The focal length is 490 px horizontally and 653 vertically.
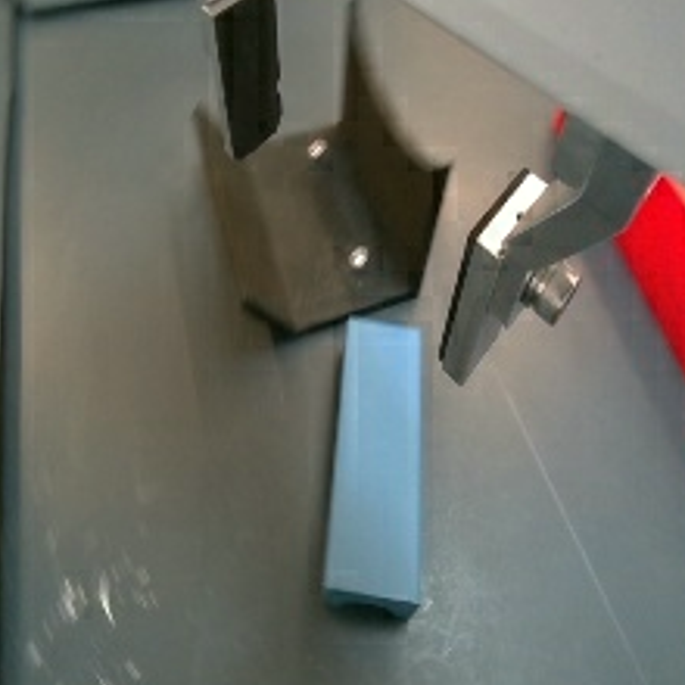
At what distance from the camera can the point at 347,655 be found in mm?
204

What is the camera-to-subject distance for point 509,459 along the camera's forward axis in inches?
9.78

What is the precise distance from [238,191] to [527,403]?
185 mm

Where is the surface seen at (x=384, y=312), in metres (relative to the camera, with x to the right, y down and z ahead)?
(0.024, -0.013, 0.281)

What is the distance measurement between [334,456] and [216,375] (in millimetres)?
70

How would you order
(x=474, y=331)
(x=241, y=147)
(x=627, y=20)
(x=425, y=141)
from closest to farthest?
(x=627, y=20) → (x=474, y=331) → (x=241, y=147) → (x=425, y=141)

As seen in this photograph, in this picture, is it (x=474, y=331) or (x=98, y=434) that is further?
(x=98, y=434)

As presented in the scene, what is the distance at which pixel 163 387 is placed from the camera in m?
0.249

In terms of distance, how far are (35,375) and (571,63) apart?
0.265 metres

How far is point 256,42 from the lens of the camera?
154 millimetres

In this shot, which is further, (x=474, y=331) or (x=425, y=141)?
(x=425, y=141)

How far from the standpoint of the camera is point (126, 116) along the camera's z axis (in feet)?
1.104

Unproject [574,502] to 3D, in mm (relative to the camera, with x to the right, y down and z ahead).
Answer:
(113, 58, 241)

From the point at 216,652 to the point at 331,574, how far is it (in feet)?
0.178

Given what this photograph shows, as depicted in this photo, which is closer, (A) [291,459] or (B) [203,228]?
(A) [291,459]

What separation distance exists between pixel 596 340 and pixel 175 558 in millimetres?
243

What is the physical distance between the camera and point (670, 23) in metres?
0.056

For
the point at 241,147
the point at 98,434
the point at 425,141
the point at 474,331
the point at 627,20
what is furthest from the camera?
the point at 425,141

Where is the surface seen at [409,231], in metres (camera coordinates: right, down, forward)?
(0.037, -0.046, 0.270)

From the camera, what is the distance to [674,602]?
0.740 feet

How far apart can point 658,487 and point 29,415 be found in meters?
0.315

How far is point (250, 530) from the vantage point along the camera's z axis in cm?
22.2

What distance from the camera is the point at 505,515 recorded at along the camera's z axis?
9.28 inches
